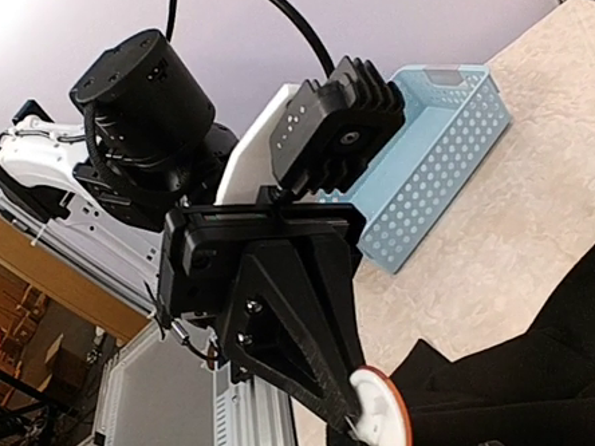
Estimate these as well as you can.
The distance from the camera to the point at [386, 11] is 67.1 centimetres.
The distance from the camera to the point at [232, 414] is 59.9 centimetres.
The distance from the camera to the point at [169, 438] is 66.8 centimetres.
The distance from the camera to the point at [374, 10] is 66.8 centimetres.
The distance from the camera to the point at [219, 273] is 18.9 centimetres.
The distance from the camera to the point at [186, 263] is 18.1 centimetres.
